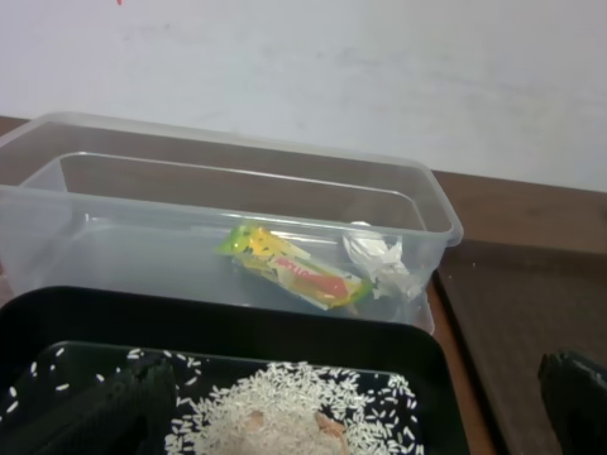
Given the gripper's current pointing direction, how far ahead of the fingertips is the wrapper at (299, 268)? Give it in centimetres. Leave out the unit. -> 16.6
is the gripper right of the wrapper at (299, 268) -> Yes
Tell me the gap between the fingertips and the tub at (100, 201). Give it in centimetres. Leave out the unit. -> 20.7
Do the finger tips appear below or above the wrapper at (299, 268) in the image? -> Below
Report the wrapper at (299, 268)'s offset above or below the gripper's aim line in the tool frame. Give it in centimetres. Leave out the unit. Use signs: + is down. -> 7.4
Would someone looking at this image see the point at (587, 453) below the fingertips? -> Yes
